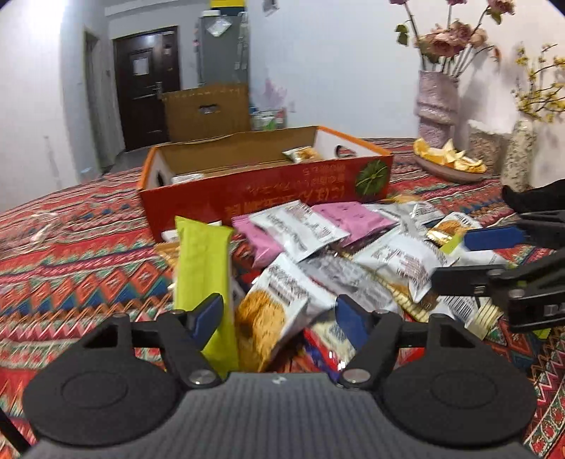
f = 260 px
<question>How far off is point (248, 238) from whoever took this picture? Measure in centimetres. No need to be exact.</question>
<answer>26 centimetres</answer>
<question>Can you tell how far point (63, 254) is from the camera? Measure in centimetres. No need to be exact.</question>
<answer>26 centimetres</answer>
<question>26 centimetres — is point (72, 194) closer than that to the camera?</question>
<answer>no</answer>
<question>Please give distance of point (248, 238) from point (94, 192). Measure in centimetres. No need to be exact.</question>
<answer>39 centimetres</answer>
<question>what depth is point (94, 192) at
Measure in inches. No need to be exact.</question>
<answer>17 inches</answer>
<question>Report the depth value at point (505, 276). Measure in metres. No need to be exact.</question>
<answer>0.10 metres</answer>
